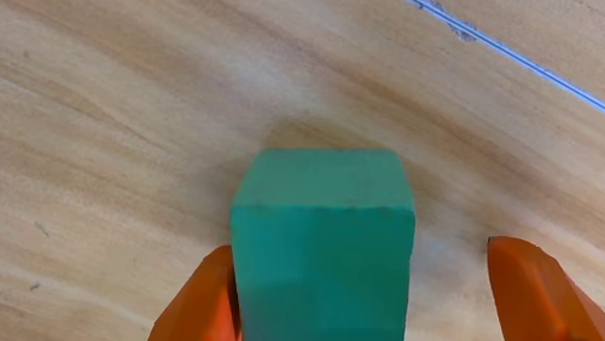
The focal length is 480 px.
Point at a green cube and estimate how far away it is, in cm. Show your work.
Position in the image: (323, 248)
Endpoints: (232, 250), (412, 250)
Size in the image = 412 − 232 = 180 px
Physical size ≈ 4.0 cm
Depth = focal length × physical size / size in the image = 480 × 4.0 / 180 = 10.7 cm
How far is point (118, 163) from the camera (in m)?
0.14
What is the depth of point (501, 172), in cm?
13.9
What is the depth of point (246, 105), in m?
0.13
